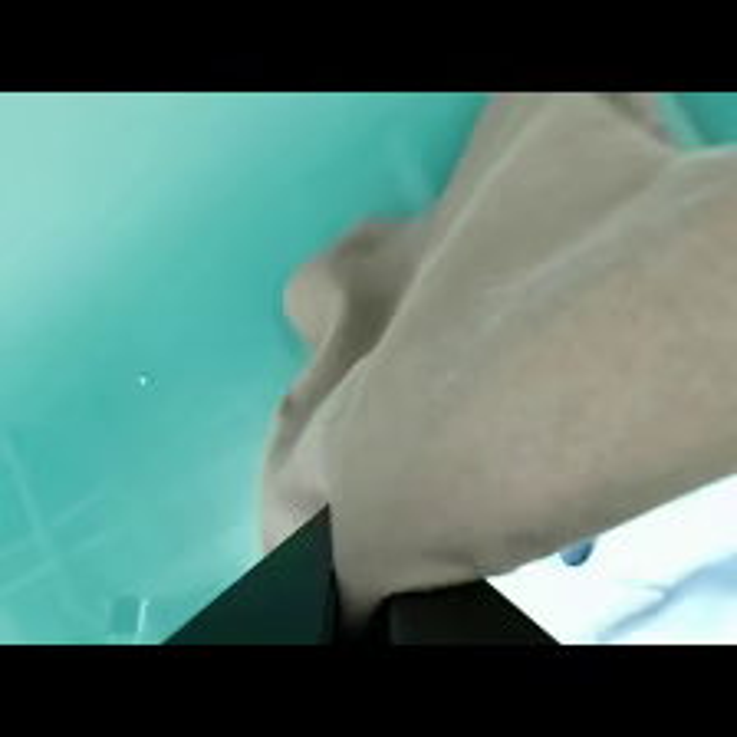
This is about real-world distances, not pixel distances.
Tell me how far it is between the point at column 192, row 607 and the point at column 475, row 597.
405 millimetres
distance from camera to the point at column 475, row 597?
121 millimetres
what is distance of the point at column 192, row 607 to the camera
498 millimetres
